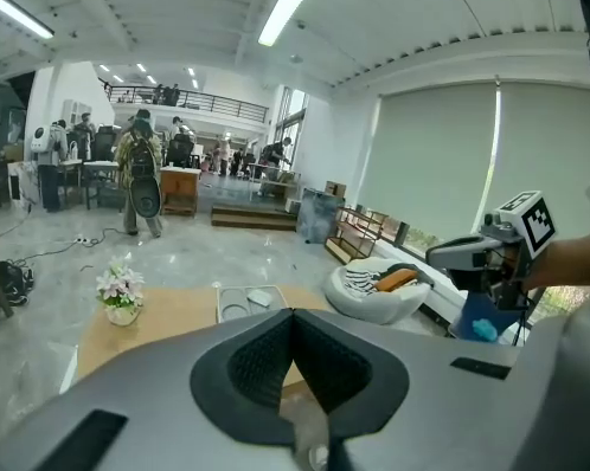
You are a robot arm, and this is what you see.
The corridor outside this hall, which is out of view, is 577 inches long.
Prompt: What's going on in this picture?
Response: A gripper is held over a light wooden table with flowers and a tray on it, while several people stand or work around desks in a large white hall behind.

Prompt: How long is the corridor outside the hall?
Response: The corridor is 577 inches long.

Prompt: Relative to the camera, is pixel (306,156) farther off than the table at (147,322)? Answer in JSON.
Response: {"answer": true}

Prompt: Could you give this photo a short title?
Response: A gripper's view of a busy, bright workspace.

Prompt: Say the depth of pixel (296,255). Give it in m. Answer in JSON.
Response: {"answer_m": 2.41}

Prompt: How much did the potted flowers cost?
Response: The photo can't tell me what the flowers cost.

Prompt: Straight-line distance, pixel (192,192) to the table at (147,322)? Give it in m. Answer in JSON.
Response: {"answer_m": 2.61}

